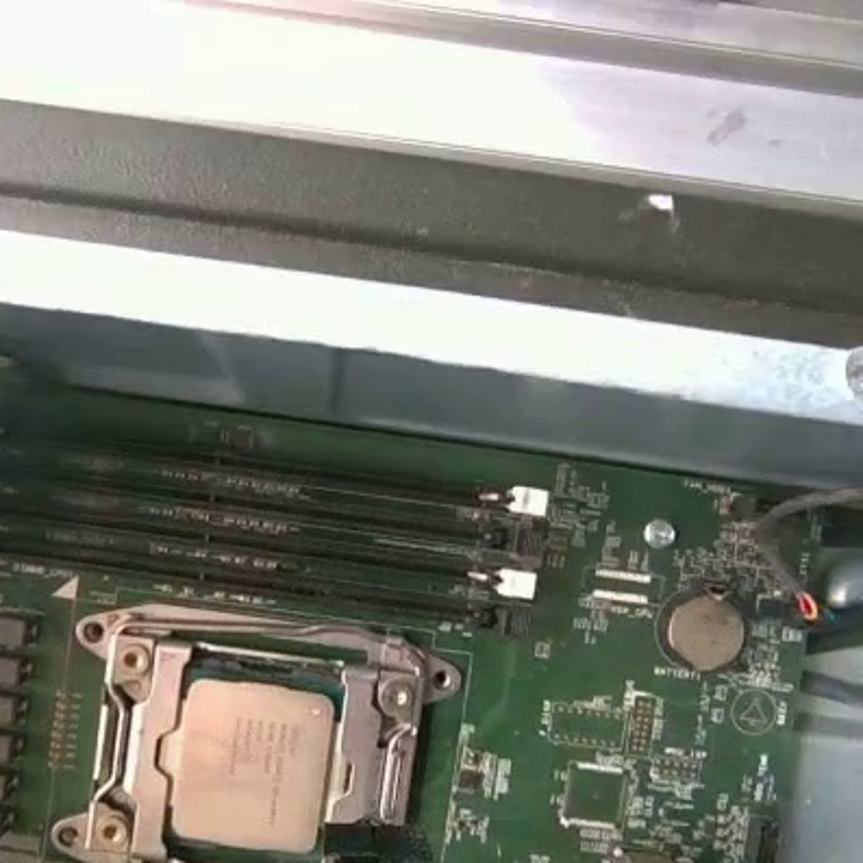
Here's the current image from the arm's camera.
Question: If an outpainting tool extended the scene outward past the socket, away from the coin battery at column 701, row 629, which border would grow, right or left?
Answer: Left.

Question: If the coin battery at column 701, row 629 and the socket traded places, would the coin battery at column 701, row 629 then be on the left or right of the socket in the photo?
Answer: Left.

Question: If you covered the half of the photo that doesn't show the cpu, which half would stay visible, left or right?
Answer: Left.

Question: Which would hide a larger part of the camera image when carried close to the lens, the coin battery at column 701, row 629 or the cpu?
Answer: The cpu.

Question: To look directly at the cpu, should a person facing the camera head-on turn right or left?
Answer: Right.

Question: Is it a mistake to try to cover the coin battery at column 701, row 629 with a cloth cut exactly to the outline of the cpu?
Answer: No.

